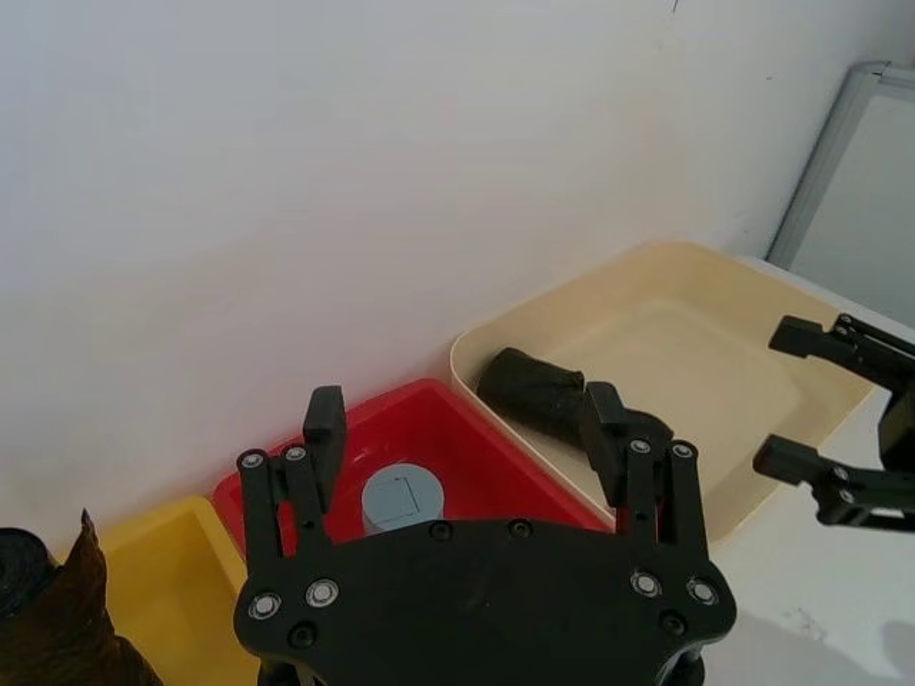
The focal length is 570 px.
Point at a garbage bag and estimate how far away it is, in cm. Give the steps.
Location: (551, 400)
Edge pixels: (524, 426), (548, 363)
Size in the image = sqrt((548 - 524)^2 + (426 - 363)^2) = 67 px
Physical size: about 5.8 cm
Distance = focal length * physical size / size in the image = 570 * 5.8 / 67 = 49.3 cm
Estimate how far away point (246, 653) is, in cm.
34.4
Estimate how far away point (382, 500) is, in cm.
34.3
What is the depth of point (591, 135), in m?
0.454
